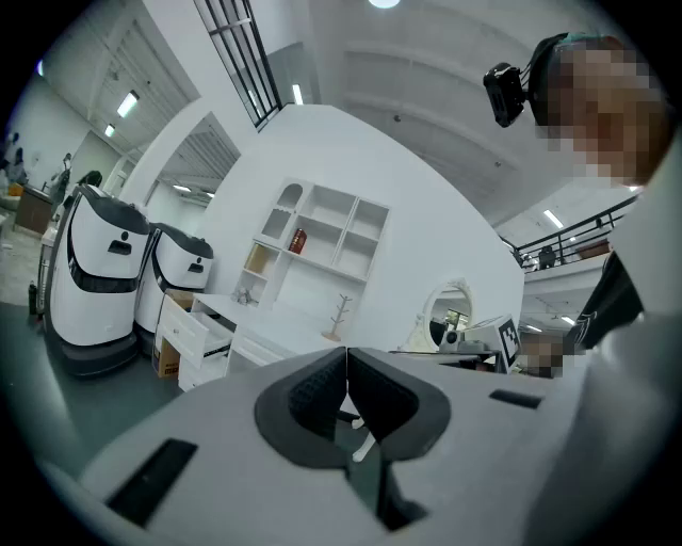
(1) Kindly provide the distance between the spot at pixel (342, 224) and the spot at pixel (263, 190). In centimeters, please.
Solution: Around 101.1 centimeters.
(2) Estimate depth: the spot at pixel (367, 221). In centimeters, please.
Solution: Around 143.4 centimeters.
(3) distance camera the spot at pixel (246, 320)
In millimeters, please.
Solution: Around 840 millimeters.
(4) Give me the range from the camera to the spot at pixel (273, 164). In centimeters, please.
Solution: Around 165.1 centimeters.
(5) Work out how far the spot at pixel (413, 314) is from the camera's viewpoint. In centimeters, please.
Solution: Around 130.9 centimeters.
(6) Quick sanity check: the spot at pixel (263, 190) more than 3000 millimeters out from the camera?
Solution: No.
